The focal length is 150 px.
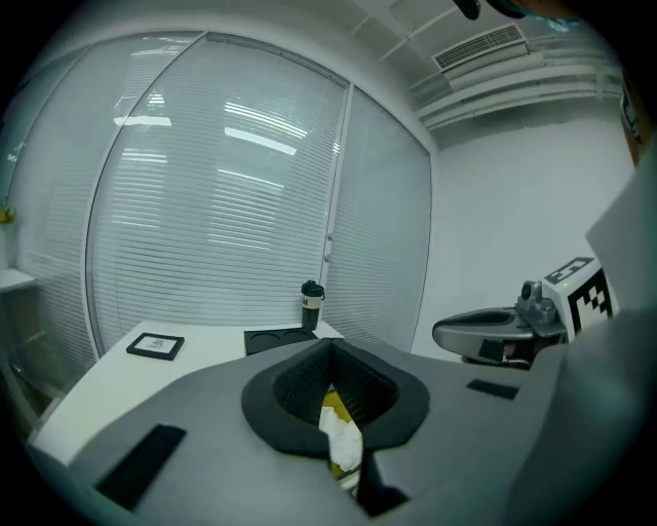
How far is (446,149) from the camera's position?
4.060ft

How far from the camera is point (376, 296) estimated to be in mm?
957

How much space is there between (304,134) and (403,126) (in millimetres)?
1075

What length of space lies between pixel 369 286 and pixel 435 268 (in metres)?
0.805

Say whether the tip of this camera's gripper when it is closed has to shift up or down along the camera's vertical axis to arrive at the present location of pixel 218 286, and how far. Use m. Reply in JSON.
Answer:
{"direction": "down", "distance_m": 0.038}

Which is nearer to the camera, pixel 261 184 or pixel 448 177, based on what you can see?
pixel 261 184

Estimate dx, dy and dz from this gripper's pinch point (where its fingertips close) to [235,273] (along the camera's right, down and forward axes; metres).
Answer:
(-0.371, -0.008, 0.436)

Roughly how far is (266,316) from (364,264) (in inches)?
23.26

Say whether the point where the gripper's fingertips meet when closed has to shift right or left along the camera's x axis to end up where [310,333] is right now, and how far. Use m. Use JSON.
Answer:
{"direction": "left", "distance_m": 0.065}

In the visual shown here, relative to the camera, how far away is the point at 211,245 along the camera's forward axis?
0.493m

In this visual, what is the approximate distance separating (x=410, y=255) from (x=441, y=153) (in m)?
1.293

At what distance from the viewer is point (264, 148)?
1.813 feet

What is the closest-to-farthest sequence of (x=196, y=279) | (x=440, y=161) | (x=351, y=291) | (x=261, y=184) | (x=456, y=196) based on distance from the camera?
1. (x=196, y=279)
2. (x=261, y=184)
3. (x=351, y=291)
4. (x=456, y=196)
5. (x=440, y=161)

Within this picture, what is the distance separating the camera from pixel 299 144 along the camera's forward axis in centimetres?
63.1

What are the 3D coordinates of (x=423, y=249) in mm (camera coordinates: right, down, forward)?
(828, -115, 1242)

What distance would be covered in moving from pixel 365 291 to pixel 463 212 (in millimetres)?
1202

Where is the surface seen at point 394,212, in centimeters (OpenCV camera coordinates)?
(45.4, -34.8, 100.3)

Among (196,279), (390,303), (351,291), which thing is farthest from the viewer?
(390,303)

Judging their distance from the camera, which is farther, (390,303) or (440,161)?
(440,161)

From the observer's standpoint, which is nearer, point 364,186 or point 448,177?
point 364,186

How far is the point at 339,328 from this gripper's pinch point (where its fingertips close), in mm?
777

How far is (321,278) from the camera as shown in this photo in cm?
72.8

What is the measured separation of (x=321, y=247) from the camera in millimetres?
737

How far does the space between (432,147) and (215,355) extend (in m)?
2.378

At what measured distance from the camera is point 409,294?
3.830ft

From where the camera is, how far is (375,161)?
2.916 ft

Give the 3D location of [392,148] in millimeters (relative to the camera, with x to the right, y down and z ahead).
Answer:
(481, -866, 976)
